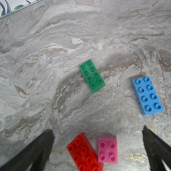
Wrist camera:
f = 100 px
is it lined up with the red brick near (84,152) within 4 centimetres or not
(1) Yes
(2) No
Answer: 2
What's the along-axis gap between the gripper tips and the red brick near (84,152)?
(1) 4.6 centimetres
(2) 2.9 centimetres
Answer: 2
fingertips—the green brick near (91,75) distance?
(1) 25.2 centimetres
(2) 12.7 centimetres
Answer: 2
